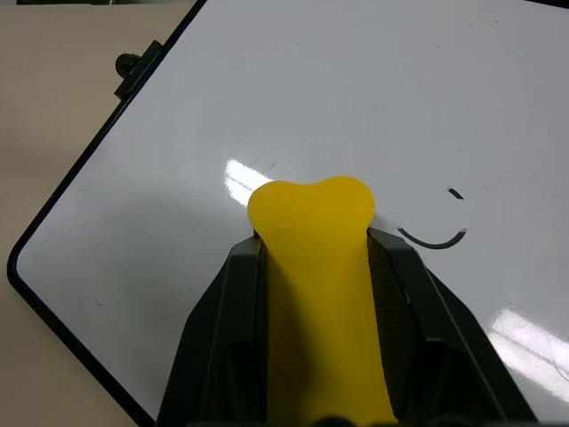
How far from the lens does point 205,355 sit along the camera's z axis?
0.06 m

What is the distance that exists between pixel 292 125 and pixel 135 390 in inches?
3.74

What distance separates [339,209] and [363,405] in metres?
0.05

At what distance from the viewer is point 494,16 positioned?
12.6 centimetres

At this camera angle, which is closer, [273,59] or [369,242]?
[369,242]

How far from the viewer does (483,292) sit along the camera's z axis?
0.326ft

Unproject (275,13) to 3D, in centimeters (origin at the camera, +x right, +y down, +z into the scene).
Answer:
(-0.2, -7.9, 13.8)

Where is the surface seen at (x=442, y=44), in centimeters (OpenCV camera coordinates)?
(5.9, -6.1, 12.5)

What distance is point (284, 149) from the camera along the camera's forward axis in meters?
0.12

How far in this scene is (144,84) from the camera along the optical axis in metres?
0.14

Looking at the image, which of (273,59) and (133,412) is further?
(273,59)

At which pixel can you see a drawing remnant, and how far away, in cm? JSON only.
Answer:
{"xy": [436, 246], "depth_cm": 10.6}

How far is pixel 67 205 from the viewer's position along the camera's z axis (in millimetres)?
123

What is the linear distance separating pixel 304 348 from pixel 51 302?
8.1 cm

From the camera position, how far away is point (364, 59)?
0.420ft

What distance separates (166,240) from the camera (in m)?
0.11

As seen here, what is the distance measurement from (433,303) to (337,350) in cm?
3.0
